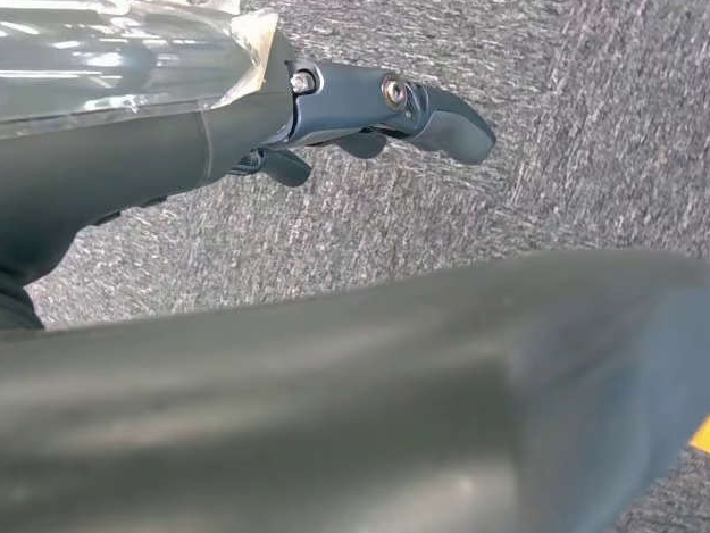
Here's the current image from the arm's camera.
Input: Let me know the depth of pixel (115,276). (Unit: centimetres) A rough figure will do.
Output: 68 centimetres
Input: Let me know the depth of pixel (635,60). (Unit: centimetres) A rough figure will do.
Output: 48 centimetres
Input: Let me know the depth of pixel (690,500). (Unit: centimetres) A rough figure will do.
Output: 45 centimetres
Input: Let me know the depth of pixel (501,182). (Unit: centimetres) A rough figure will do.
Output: 52 centimetres
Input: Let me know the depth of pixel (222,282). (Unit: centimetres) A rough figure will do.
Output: 62 centimetres
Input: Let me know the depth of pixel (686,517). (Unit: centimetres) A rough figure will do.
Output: 45 centimetres
